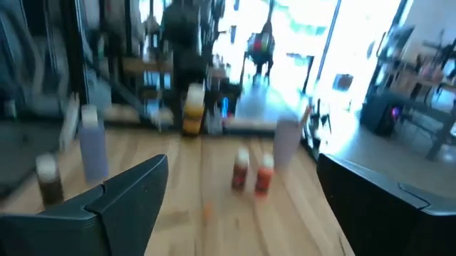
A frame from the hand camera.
The hand-frame displacement from the fingertips to the orange bottle at x=265, y=174 is 2.9 inches right, 8.9 inches down and 13.7 inches forward.
